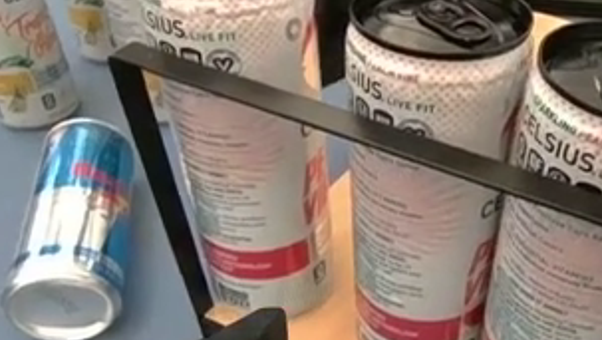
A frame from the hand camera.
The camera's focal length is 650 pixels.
distance between the surface at (233, 144) and the surface at (372, 10):
0.067 meters.
camera-to-surface at (128, 24) distance:
0.461 meters.
the surface at (74, 281) distance to camera:
0.331 meters.
deeper of the surface at (372, 10) and the surface at (316, 215):
The surface at (316, 215).
the surface at (257, 66) compared to the surface at (126, 36), nearer:
The surface at (257, 66).
